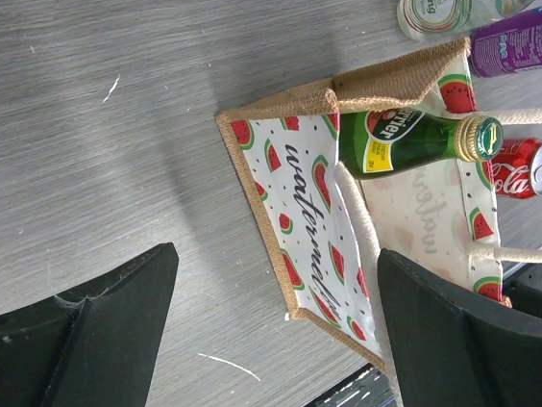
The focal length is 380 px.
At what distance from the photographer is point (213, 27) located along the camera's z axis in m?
0.323

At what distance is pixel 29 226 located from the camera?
284 mm

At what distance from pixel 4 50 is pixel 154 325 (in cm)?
24.8

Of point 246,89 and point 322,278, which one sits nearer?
point 322,278

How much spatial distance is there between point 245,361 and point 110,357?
31.0 centimetres

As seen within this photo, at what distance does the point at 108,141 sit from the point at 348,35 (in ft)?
0.834

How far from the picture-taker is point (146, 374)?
11.9 cm

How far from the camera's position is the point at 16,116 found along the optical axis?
0.272m

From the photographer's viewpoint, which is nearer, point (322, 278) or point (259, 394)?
point (322, 278)

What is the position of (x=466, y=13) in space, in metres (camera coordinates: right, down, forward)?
(0.178, -0.172, 0.337)

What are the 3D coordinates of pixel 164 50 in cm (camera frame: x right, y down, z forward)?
(-8.6, -12.4, 30.9)

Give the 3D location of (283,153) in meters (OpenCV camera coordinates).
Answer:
(0.009, -0.035, 0.270)

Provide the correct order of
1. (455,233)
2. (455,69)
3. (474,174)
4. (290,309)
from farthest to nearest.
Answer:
(290,309)
(455,233)
(474,174)
(455,69)

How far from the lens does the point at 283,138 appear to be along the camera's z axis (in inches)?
10.29

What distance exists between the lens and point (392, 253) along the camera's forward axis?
0.134 metres

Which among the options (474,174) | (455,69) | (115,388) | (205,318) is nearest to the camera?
(115,388)

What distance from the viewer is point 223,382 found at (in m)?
0.371

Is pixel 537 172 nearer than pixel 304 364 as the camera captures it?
Yes

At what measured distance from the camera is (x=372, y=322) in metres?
0.240

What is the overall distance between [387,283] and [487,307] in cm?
4.8

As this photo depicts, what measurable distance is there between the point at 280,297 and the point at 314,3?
0.292 metres

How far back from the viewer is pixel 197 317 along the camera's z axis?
0.351 m

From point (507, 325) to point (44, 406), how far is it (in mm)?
90
